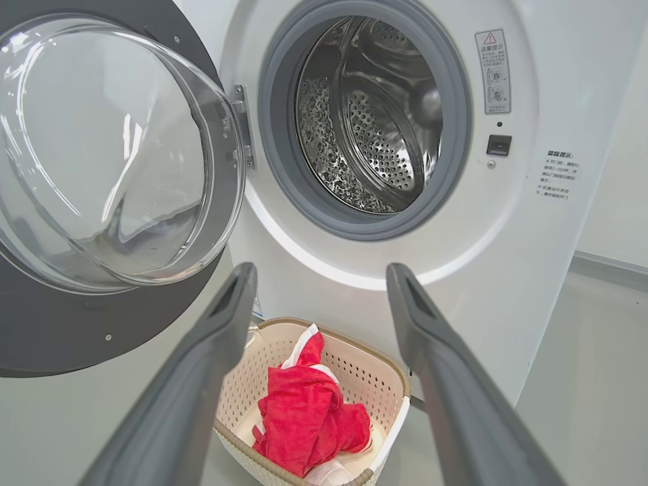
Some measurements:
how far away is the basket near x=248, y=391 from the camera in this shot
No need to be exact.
57 centimetres.
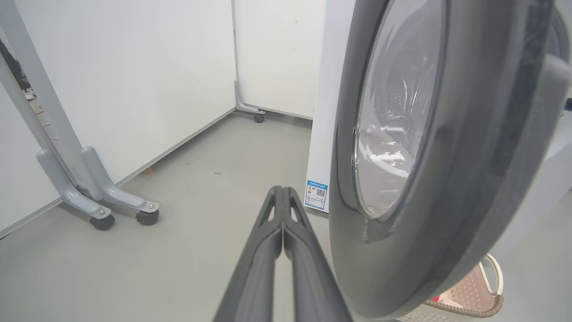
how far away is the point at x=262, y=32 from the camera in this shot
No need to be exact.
102 centimetres.
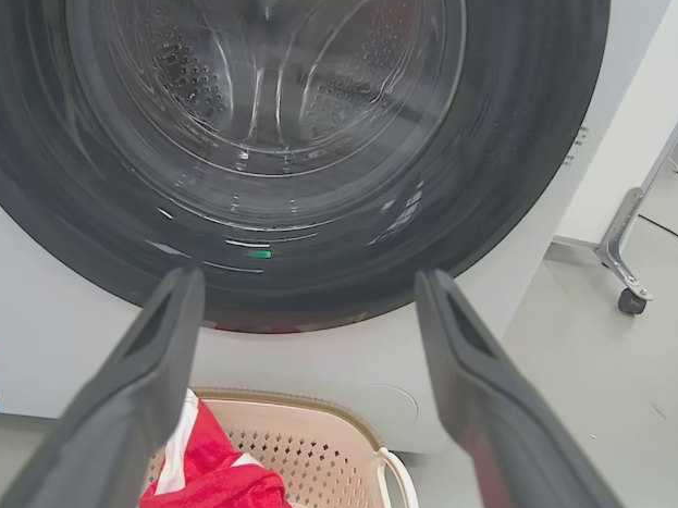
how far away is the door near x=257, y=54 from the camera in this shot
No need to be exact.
38 centimetres.
